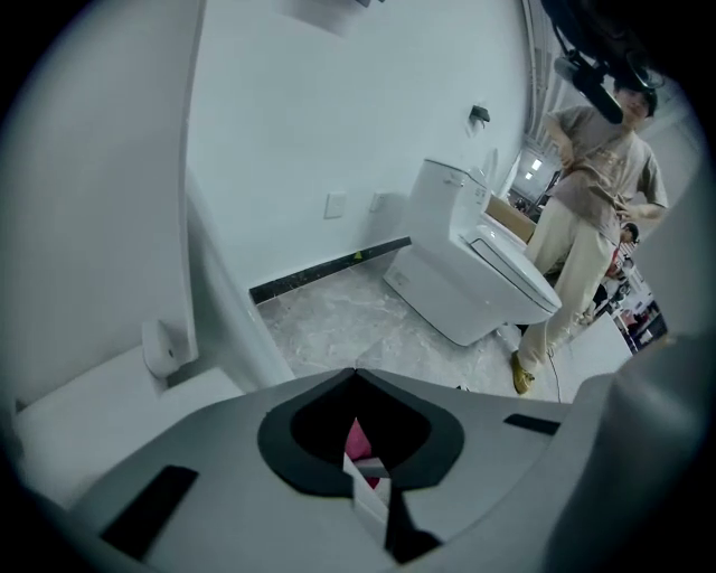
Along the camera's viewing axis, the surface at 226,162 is 26.5 cm out.
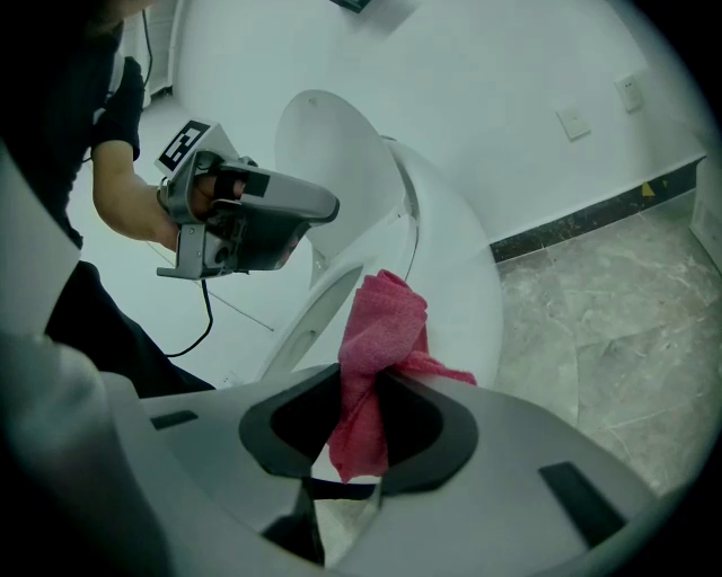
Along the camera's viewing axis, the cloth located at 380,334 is 9.6 cm out.
